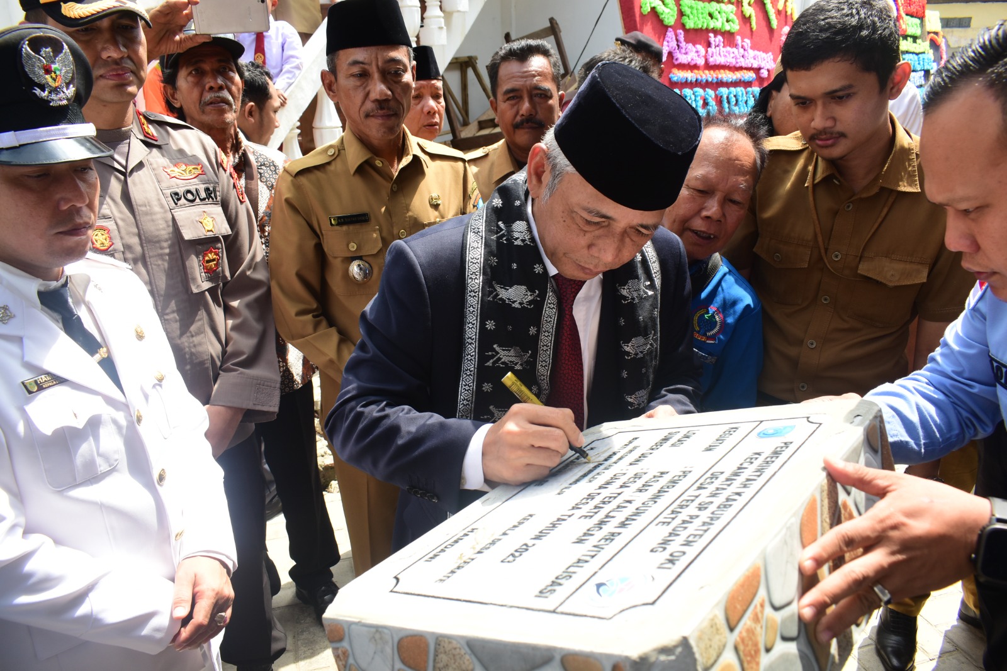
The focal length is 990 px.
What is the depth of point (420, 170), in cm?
216.4
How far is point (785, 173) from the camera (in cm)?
187.8
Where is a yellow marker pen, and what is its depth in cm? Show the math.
Location: (535, 402)
Opposite edges: (506, 375), (590, 460)
Size in the image = √((590 − 506)² + (460 − 375)²) = 120 px
Actual size ≈ 14.9 cm
Distance = focal length × actual size ÷ size in the image = 990 × 14.9 ÷ 120 = 122.9 cm
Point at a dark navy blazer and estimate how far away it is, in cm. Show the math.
Location: (428, 372)
Opposite edges: (328, 417), (688, 303)
Size in the image = √((688 − 328)² + (417 − 303)²) = 378 px
Actual size ≈ 50.2 cm
Distance = focal length × actual size ÷ size in the image = 990 × 50.2 ÷ 378 = 131.5 cm
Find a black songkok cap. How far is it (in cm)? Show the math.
Location: (629, 137)
Opposite edges: (584, 80), (678, 194)
Size in the image = √((678 − 584)² + (194 − 80)²) = 148 px
Actual size ≈ 18.6 cm
Distance = focal length × actual size ÷ size in the image = 990 × 18.6 ÷ 148 = 124.4 cm
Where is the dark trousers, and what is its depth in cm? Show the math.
Location: (251, 565)
Opposite edges: (243, 441), (255, 662)
Size in the image = √((255 − 243)² + (662 − 441)²) = 221 px
Actual size ≈ 41.9 cm
Distance = focal length × actual size ÷ size in the image = 990 × 41.9 ÷ 221 = 187.7 cm
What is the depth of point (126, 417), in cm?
130.2
